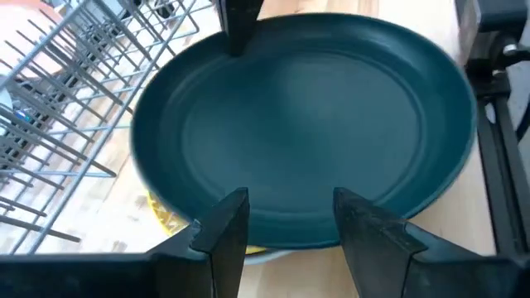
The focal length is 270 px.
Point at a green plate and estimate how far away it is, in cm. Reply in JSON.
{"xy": [315, 115], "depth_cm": 20.2}
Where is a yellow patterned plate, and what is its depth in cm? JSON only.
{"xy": [168, 223], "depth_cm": 21.2}
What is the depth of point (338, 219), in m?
0.10
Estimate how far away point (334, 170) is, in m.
0.17
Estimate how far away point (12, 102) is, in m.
0.48
